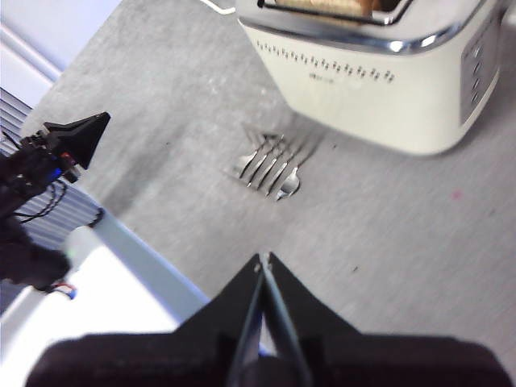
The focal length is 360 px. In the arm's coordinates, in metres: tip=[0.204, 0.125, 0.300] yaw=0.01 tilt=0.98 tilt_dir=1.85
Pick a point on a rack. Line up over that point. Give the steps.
Rack: at (273, 160)
Spot straight below the gripper: (369, 371)
Gap right in the image ~ -0.092 m
Gap up in the image ~ 0.269 m
Image right, in the arm's axes = (cos(yaw), sin(yaw)) = (cos(0.01), sin(0.01)) = (1.000, 0.010)
Image up, in the arm's axes = (-sin(yaw), cos(yaw)) = (-0.010, 1.000)
Move = gap right * image right + gap up * image up = -0.092 * (1.000, 0.010) + 0.269 * (-0.010, 1.000) = (-0.095, 0.268) m
New position = tip + move = (0.204, 0.125) + (-0.095, 0.268) = (0.109, 0.393) m
Distance to move = sqrt((-0.095)**2 + 0.268**2) = 0.284 m
Lined up to begin with (within 0.02 m)? 0.284 >= 0.02, so no
